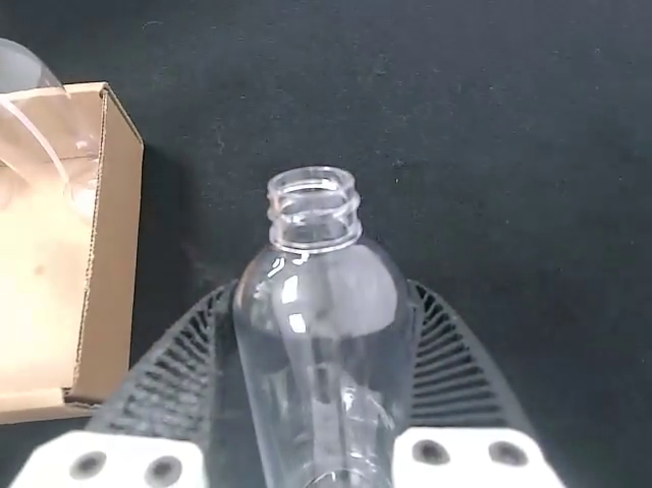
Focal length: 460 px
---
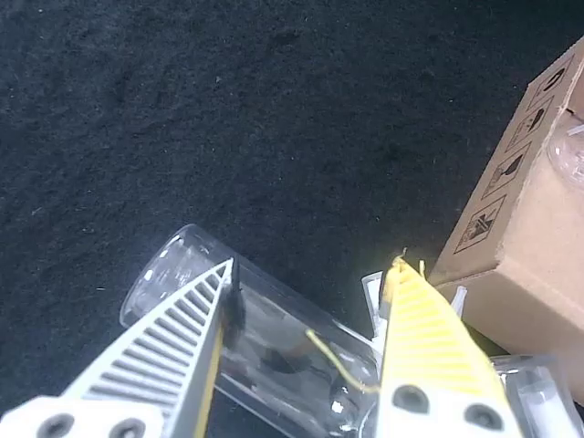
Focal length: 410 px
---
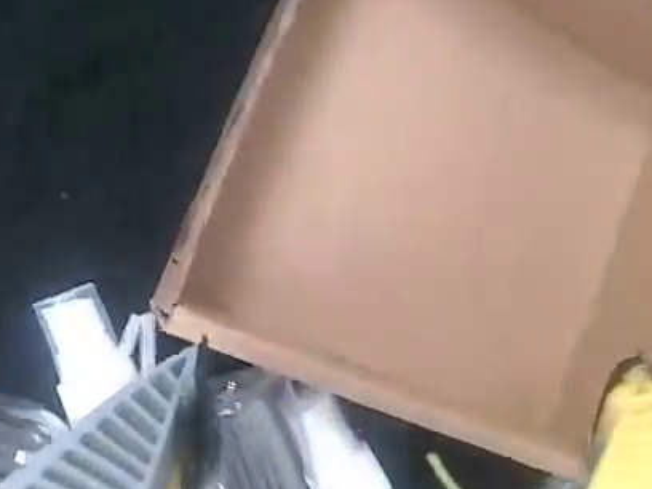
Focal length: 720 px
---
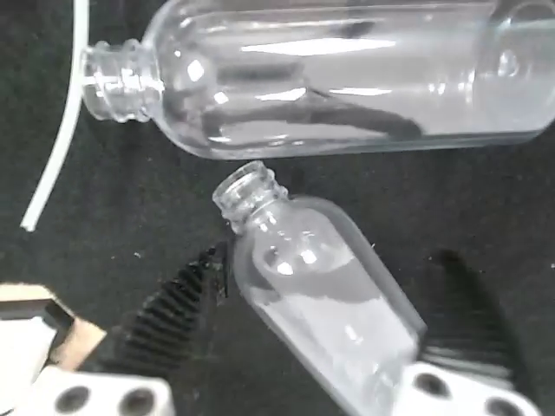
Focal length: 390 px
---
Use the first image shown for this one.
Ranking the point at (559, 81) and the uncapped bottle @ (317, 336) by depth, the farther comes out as the point at (559, 81).
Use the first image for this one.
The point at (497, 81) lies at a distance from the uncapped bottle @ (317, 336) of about 8.6 in.
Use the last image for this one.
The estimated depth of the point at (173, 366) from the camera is 3.4 in.
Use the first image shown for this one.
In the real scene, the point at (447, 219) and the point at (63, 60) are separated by 10.3 in, point to point.
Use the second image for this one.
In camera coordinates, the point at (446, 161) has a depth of 8.2 in.
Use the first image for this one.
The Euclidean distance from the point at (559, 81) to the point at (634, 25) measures 2.7 in.
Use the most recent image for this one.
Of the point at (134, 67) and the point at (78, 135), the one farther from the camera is the point at (78, 135).
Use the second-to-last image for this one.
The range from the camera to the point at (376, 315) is 9.7 in.
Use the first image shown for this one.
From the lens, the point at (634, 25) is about 10.8 in away.
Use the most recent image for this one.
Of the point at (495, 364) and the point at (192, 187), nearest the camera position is the point at (495, 364).
